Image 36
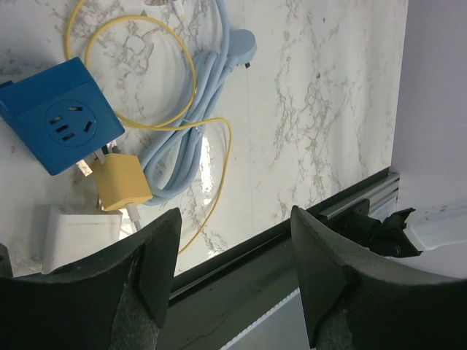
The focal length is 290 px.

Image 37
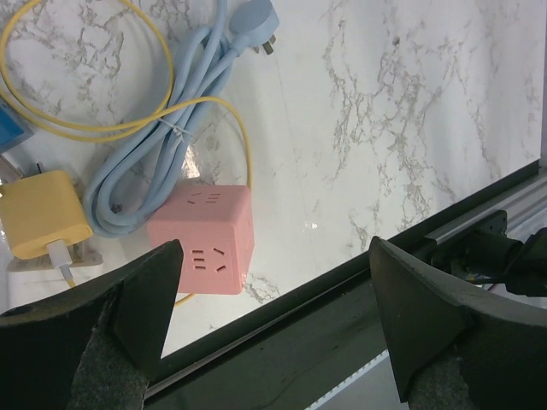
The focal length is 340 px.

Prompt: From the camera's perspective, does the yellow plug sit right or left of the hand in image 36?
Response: left

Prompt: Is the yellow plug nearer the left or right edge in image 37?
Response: left

